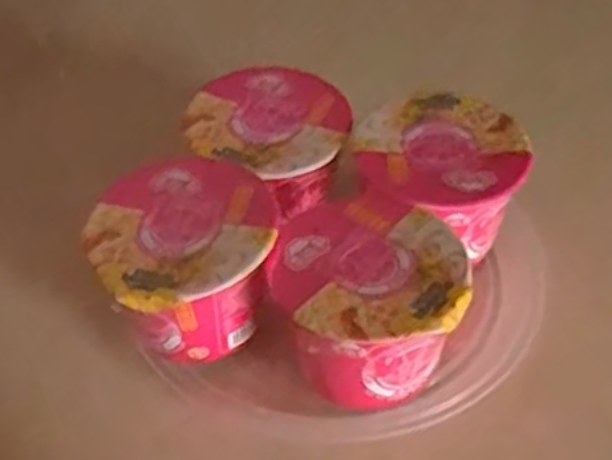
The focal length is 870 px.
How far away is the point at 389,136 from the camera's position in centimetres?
49.7

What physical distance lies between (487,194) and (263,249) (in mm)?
128

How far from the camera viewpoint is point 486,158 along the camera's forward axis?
0.481 meters

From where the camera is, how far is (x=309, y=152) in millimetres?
492

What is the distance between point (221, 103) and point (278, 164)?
0.062 meters

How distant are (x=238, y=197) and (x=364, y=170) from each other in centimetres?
7.6

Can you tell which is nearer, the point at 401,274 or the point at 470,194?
the point at 401,274

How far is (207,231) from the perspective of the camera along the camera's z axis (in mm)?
434

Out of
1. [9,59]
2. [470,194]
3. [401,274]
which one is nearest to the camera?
[401,274]

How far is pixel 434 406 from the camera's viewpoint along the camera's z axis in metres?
0.448

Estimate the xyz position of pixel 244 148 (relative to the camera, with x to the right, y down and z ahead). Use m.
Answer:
(-0.035, -0.047, 0.495)

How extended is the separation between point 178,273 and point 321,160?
4.65 inches

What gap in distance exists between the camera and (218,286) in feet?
1.342

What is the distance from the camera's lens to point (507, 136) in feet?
1.638

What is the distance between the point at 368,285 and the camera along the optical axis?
1.367ft

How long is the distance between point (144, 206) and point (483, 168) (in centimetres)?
18.5

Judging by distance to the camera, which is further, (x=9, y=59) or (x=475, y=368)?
(x=9, y=59)

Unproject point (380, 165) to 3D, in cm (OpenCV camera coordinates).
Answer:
(4.1, -3.5, 47.9)

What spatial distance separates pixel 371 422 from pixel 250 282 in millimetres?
95

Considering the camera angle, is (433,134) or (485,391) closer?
(485,391)

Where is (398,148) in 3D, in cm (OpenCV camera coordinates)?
(5.2, -4.6, 49.0)

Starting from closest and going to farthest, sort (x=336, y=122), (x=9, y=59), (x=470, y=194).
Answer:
(x=470, y=194), (x=336, y=122), (x=9, y=59)

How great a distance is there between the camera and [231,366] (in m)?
0.462
